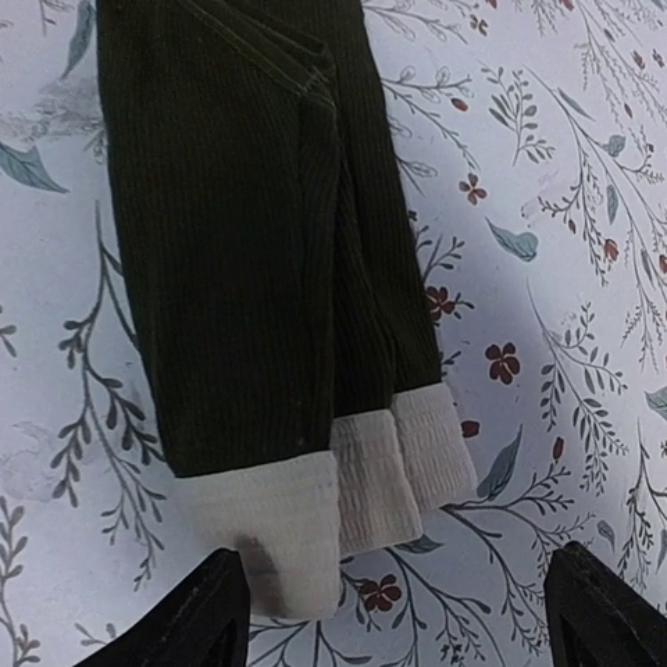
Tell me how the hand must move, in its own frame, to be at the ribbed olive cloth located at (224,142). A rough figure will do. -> 5 cm to the left / 8 cm up / 6 cm forward.
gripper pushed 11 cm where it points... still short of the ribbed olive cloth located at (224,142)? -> No.
